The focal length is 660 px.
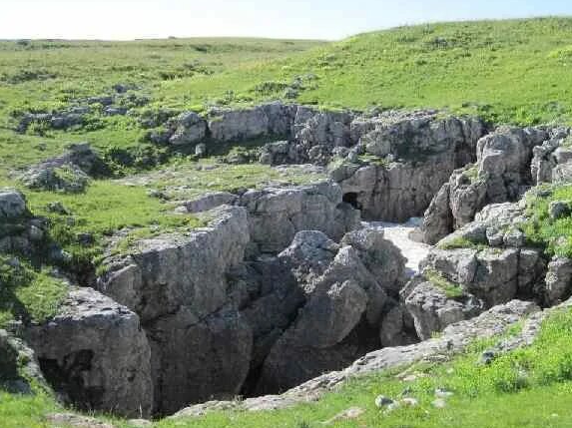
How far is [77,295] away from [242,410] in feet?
29.3

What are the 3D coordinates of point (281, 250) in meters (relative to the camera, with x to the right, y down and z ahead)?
(-0.29, 2.22, 39.91)

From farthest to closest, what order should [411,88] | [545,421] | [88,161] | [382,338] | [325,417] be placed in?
1. [411,88]
2. [88,161]
3. [382,338]
4. [325,417]
5. [545,421]

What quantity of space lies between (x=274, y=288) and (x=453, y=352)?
13.8m

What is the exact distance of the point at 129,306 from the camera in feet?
93.2

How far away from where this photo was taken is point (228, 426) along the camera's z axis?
18091 mm

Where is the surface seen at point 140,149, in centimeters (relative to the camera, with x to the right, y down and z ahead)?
(-1214, -542, 5560)

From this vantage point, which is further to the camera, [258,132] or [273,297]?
[258,132]

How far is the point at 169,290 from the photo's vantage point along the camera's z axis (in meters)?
29.4

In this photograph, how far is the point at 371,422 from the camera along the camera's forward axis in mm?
16268

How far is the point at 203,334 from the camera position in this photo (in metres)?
29.8

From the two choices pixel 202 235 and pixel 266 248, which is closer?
pixel 202 235

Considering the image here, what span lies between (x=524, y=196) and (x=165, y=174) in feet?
86.5

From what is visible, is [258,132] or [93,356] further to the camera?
[258,132]

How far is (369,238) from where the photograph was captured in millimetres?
36237

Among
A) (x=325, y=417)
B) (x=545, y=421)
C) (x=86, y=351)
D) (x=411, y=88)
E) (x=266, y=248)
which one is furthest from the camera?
(x=411, y=88)

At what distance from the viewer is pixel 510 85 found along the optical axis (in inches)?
2396

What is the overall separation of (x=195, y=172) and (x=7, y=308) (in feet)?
87.9

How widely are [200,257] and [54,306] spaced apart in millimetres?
7839

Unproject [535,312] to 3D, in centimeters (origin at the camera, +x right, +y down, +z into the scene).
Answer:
(900, 356, 2366)

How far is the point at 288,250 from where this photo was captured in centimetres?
3523

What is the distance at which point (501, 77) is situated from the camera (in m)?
64.5

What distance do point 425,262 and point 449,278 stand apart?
6.10ft
